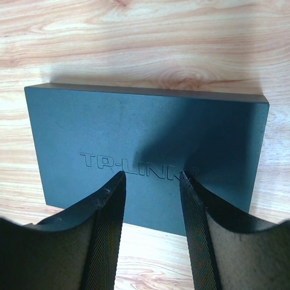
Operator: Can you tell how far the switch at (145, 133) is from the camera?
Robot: 0.146 metres.
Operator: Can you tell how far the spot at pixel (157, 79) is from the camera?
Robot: 0.157 metres.
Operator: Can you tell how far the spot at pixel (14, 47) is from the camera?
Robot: 0.186 metres.
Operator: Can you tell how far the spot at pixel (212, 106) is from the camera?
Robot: 0.126 metres.
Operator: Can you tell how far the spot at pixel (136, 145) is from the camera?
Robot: 0.151 metres.
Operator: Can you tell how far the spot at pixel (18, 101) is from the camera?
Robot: 0.204 metres.
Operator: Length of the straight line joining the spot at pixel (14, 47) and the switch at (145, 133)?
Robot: 0.130 metres.
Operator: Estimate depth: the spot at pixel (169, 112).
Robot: 0.136 metres.
